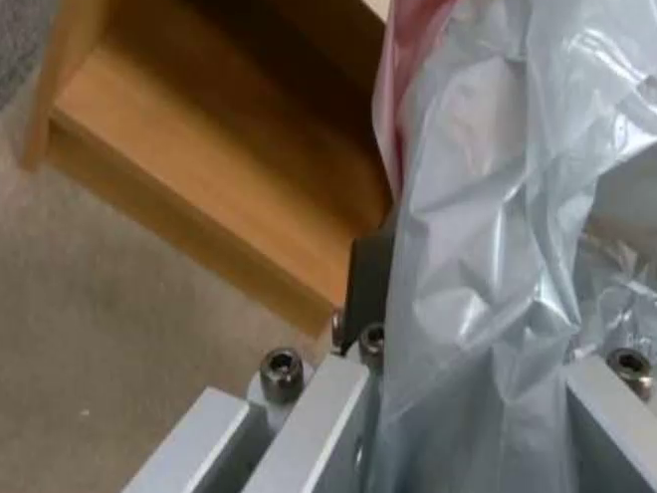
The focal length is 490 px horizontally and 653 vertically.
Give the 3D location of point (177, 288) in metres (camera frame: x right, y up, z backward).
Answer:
(-0.137, -0.028, -0.464)

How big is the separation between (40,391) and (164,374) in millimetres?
88

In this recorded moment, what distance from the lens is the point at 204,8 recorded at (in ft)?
1.784

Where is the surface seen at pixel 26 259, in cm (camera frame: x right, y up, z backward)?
(-23.4, -0.7, -40.4)

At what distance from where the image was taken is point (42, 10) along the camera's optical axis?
1.671ft

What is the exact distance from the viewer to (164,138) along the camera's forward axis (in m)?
0.441

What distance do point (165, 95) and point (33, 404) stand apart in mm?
217

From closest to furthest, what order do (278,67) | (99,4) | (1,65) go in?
(99,4)
(1,65)
(278,67)

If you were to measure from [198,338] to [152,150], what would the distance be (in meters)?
0.130

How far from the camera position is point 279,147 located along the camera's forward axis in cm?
52.4

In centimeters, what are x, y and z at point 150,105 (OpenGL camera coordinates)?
(-15.7, 9.5, -44.6)

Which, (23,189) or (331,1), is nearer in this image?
(23,189)

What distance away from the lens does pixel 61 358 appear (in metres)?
0.391

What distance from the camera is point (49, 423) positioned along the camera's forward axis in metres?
0.371

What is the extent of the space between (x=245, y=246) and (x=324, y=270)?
3.25 inches

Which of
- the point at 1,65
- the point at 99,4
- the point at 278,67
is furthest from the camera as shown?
the point at 278,67

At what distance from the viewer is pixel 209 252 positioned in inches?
18.61

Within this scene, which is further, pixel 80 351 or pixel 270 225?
pixel 270 225

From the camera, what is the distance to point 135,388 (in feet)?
1.353

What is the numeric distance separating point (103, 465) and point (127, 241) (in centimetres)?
14.5

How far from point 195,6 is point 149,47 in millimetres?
86

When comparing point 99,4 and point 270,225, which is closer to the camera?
point 99,4

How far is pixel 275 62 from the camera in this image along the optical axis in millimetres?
581
